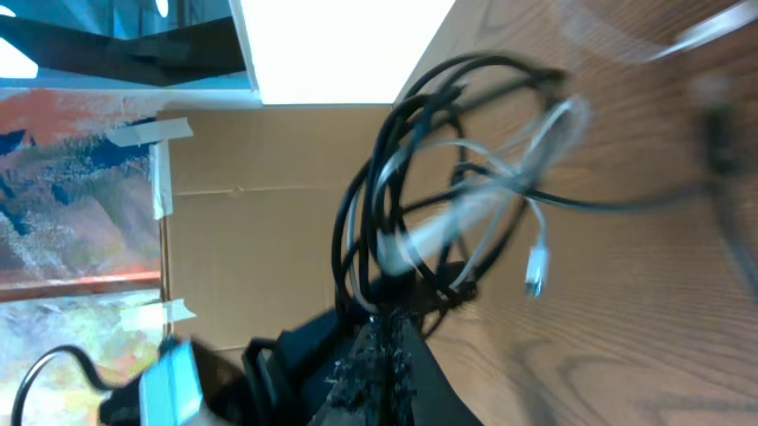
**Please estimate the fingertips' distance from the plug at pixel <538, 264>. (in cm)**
About 43 centimetres

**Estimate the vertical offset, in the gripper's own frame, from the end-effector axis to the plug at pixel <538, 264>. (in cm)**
18 centimetres down

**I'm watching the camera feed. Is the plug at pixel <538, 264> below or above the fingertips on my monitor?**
Above

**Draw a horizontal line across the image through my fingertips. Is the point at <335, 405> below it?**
Yes

